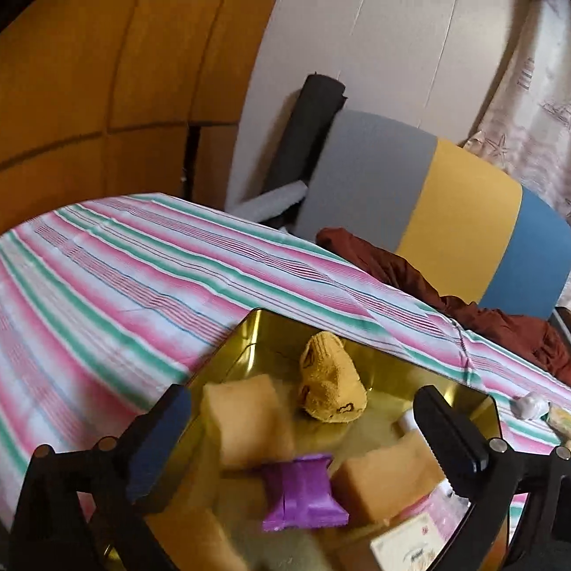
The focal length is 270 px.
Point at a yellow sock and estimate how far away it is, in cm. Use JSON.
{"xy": [332, 384], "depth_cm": 19.8}
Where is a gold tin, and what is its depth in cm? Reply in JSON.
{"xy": [260, 327], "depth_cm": 26.8}
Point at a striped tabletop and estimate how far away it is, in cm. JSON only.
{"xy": [97, 281], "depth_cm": 29.3}
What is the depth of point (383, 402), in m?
0.26
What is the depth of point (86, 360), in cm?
20.6
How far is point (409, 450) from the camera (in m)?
0.17
